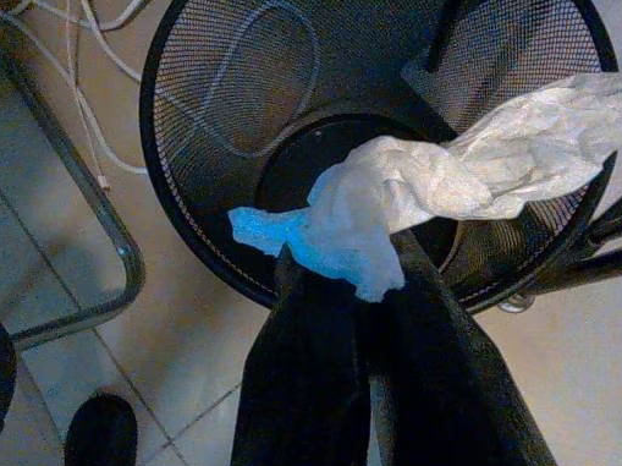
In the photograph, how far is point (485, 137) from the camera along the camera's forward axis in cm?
9.0

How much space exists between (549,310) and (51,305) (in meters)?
0.528

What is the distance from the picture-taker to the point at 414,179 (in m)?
0.081

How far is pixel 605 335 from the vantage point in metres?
0.491

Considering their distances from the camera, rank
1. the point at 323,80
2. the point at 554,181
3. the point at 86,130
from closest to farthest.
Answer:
the point at 554,181
the point at 323,80
the point at 86,130

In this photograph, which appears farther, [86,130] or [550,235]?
[86,130]

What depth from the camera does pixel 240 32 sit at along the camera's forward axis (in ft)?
1.052

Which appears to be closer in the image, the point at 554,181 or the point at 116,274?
the point at 554,181

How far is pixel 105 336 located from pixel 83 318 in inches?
1.21

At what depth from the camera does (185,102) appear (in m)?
0.296

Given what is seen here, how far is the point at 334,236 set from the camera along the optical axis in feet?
0.231

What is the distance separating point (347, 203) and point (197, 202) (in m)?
0.240

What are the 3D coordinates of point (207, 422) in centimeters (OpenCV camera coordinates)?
(-11.1, 20.2, 52.9)

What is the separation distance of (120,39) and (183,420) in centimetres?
44.2

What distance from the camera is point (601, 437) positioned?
0.472 m

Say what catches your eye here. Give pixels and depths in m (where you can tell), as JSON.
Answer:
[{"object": "crumpled tissue", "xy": [408, 193], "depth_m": 0.080}, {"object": "black mesh bin", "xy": [214, 78]}]

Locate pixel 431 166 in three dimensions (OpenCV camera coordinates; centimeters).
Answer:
(2.1, -1.1, 8.4)

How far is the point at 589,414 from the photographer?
476mm
